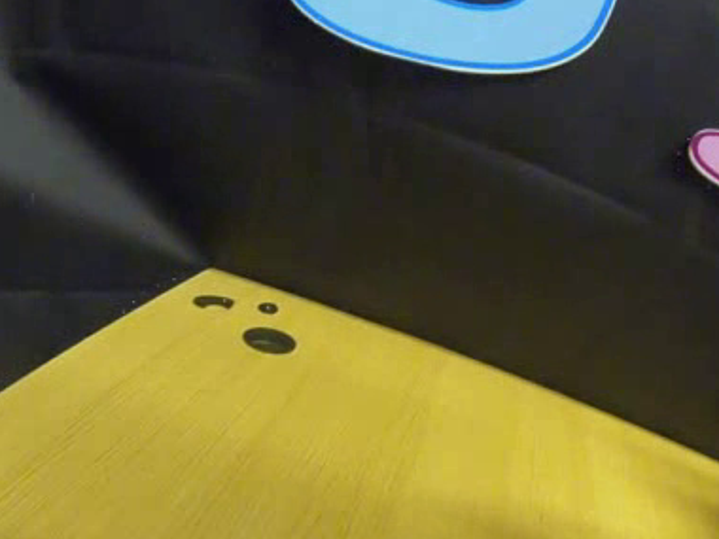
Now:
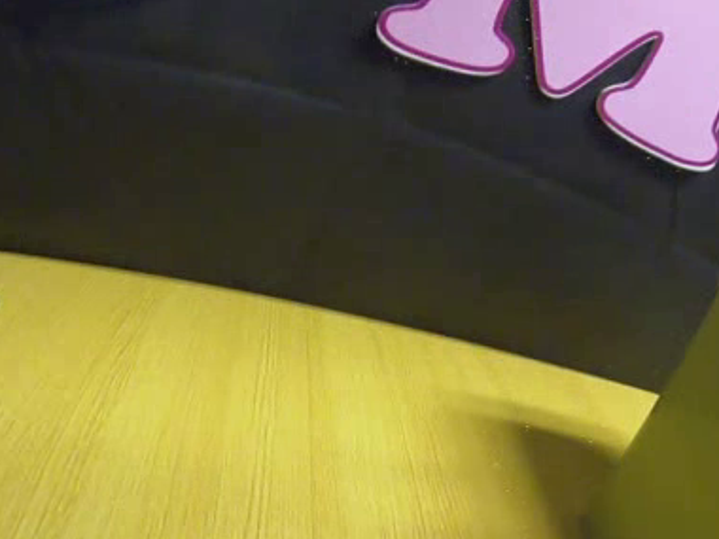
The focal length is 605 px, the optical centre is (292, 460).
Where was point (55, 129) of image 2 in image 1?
[378, 190]
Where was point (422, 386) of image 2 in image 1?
[667, 492]
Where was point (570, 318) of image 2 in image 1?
out of view
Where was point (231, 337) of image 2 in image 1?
[508, 417]
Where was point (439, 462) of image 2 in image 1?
out of view
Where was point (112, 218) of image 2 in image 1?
[415, 284]
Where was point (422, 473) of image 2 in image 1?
out of view
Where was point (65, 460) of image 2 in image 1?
[369, 510]
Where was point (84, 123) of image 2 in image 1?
[407, 190]
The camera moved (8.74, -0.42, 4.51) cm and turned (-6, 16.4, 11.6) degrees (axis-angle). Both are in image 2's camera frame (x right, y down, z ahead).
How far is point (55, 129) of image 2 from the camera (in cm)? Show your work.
Match in image 1: (378, 190)
Lens distortion: too large to triangulate
Depth ≈ 45.6 cm
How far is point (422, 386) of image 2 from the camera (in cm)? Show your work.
Match in image 1: (667, 492)
Lens distortion: too large to triangulate
Depth ≈ 59.7 cm
